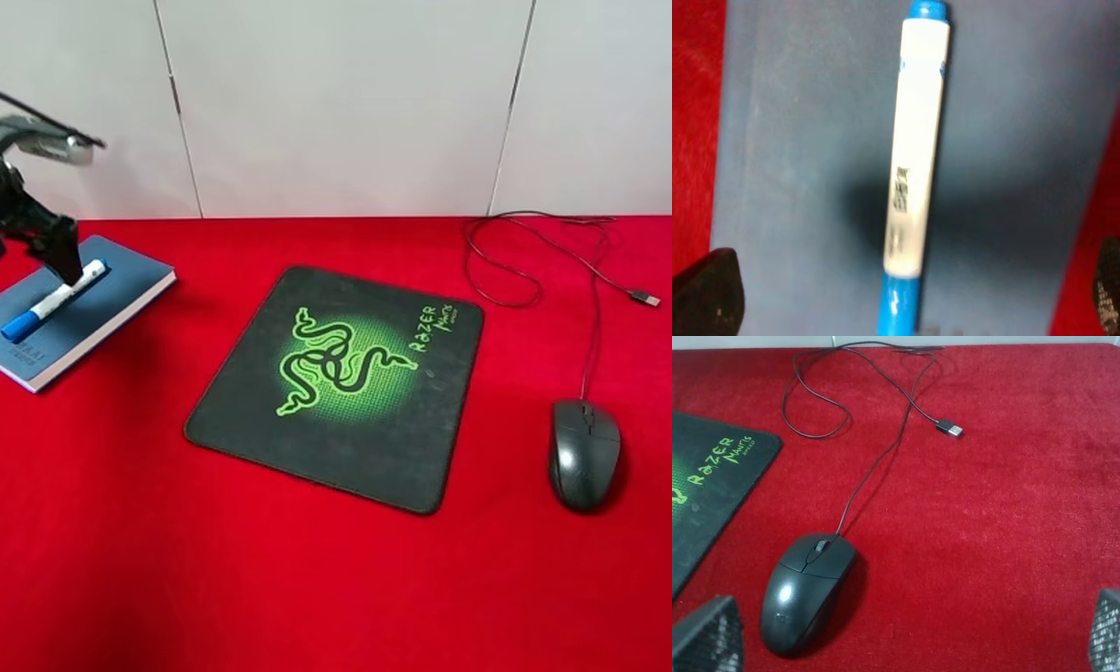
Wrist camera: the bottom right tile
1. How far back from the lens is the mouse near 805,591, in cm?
32.1
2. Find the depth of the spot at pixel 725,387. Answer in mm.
528
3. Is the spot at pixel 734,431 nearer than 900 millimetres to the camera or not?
Yes
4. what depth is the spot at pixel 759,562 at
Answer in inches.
14.9
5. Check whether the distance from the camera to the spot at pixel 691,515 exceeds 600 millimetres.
No
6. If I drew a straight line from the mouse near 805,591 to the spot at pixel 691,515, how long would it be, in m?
0.170
